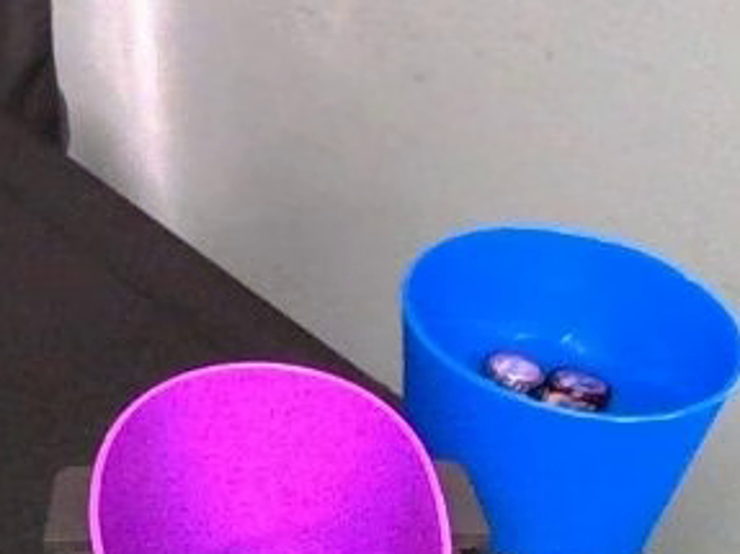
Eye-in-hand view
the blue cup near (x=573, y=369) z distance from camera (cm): 23.7
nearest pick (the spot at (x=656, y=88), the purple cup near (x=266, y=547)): purple cup near (x=266, y=547)
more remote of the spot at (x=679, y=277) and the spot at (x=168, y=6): spot at (x=168, y=6)
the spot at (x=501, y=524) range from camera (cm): 20.2
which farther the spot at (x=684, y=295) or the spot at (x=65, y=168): spot at (x=65, y=168)
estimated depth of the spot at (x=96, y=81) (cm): 112.6
